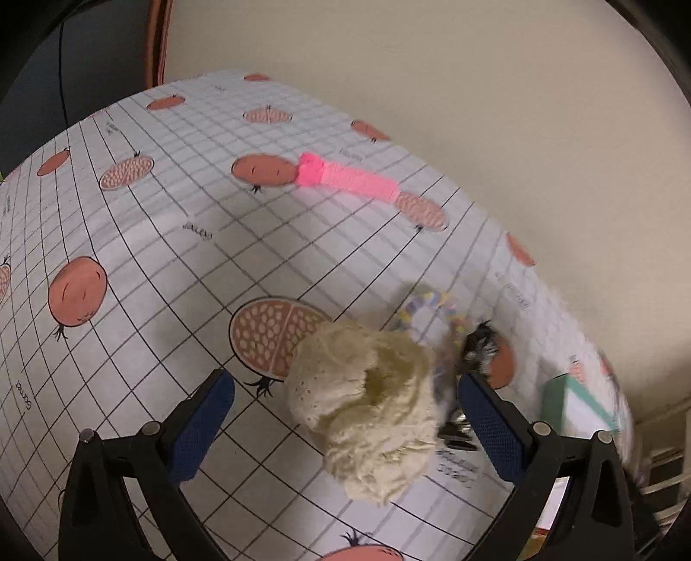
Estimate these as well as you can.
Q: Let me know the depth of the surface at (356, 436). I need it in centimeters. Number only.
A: 11.5
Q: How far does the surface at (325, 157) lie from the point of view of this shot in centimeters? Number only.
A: 29.4
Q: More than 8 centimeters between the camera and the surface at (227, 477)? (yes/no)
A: yes
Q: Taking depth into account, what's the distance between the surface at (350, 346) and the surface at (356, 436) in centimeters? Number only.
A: 4.9
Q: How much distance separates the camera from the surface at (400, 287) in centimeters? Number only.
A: 22.4
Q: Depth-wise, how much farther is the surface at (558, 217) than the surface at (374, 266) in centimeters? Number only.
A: 5.0
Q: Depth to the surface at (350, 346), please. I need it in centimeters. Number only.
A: 14.2
